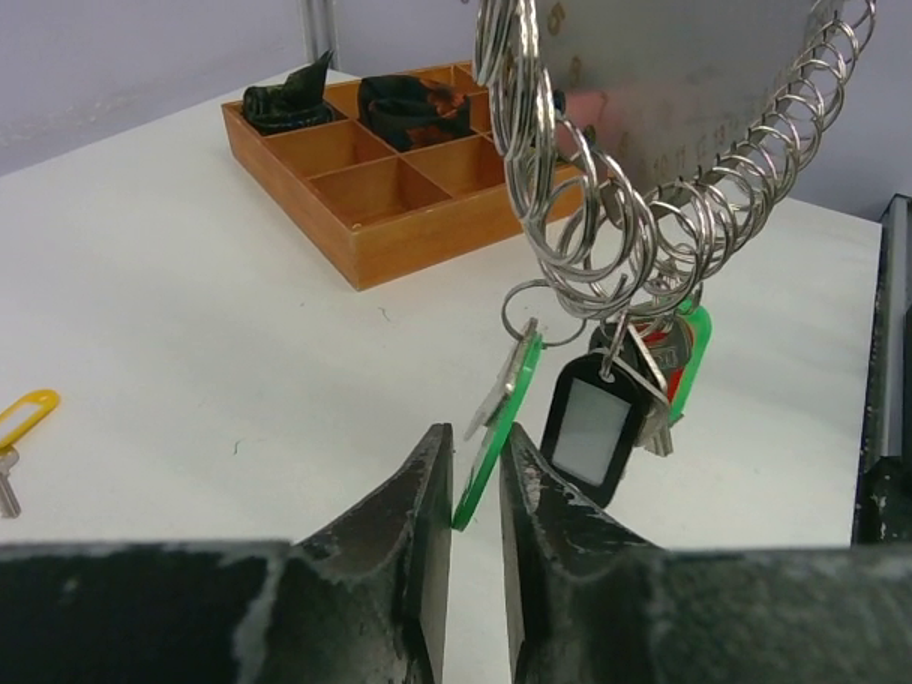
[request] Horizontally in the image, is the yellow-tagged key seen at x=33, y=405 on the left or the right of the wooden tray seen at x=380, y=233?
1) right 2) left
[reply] 2
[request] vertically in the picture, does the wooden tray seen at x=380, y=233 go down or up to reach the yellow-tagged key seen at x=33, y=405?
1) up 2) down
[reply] 2
